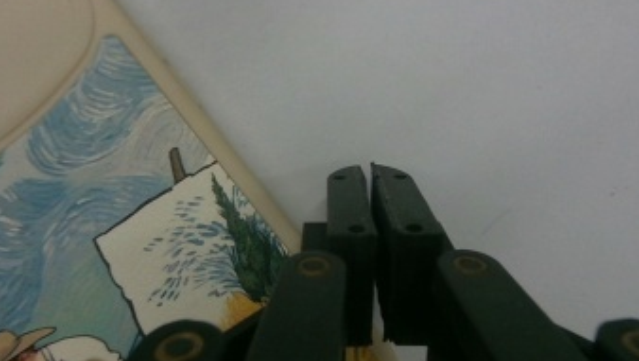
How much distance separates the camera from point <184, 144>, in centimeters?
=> ~10.7 cm
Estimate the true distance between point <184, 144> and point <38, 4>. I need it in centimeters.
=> ~5.4 cm
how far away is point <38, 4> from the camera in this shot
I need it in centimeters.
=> ~10.8 cm
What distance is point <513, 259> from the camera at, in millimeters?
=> ~115 mm
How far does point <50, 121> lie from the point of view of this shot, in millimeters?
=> ~107 mm
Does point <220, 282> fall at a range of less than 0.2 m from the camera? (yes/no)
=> yes
